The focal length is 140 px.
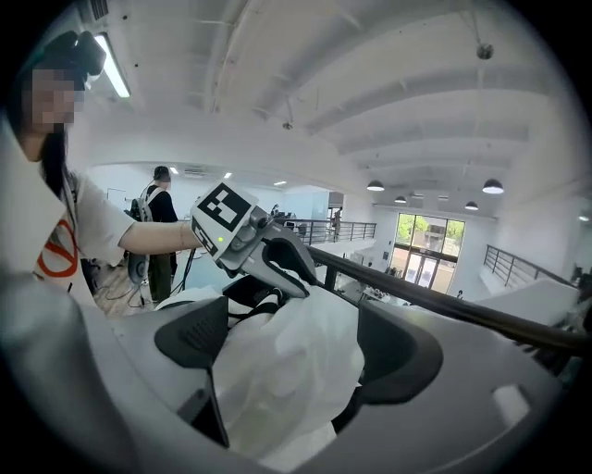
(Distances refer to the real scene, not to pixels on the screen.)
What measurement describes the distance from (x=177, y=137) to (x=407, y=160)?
6.453 meters

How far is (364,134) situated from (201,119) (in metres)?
4.198

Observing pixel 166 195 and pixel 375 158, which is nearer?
pixel 166 195

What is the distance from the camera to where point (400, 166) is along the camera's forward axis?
4017 mm

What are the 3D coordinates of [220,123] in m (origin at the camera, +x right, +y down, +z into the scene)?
(-1.626, -2.411, 2.408)

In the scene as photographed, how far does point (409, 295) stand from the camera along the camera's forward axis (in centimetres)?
44.1

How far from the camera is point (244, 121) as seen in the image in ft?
8.772

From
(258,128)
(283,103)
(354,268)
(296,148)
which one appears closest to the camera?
(354,268)

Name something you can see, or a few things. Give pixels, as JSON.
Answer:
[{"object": "cloth", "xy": [286, 360]}]

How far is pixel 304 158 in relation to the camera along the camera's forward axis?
3.829m

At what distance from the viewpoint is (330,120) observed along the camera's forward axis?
2.988 m

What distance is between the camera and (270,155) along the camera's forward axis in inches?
129.14

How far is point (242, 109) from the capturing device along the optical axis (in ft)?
8.152

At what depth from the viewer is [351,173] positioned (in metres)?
5.070

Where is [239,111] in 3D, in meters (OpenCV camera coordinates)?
(-1.277, -2.807, 2.508)

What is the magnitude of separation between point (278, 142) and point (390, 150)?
344.3 centimetres

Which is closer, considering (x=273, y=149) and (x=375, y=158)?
(x=273, y=149)
